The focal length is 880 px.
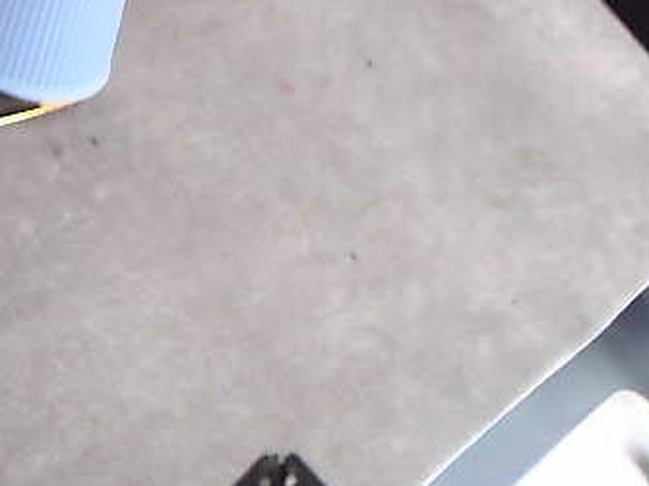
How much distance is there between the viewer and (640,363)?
6.367ft

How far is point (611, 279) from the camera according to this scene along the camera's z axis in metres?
0.65

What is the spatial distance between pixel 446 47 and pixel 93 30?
366mm

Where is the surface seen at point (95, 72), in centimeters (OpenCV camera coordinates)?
(-11.4, -8.5, 43.9)

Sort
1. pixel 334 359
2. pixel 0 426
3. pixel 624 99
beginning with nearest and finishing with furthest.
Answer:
1. pixel 0 426
2. pixel 334 359
3. pixel 624 99

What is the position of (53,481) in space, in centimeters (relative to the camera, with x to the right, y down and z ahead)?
(-11.5, 10.1, 36.3)

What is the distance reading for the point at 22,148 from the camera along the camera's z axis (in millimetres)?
451

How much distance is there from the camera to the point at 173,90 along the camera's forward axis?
1.748 ft

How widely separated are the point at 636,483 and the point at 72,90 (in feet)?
1.32

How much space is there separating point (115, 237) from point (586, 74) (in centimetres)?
51.3

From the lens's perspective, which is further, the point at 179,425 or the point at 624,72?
the point at 624,72

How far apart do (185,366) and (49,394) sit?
0.07 m

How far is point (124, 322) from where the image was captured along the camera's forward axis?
42.5 centimetres

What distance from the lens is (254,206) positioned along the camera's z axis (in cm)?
51.2

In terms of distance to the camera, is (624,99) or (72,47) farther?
(624,99)

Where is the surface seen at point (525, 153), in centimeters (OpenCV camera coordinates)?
(15.3, -6.7, 68.7)

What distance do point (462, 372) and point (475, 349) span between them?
0.02 meters

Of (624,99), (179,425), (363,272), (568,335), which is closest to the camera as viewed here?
(179,425)

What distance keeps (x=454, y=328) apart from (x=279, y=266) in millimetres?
120

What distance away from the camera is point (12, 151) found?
44.7 cm

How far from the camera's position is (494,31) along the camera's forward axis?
2.518ft

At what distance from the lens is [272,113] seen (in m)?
0.57

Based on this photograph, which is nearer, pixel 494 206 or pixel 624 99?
pixel 494 206
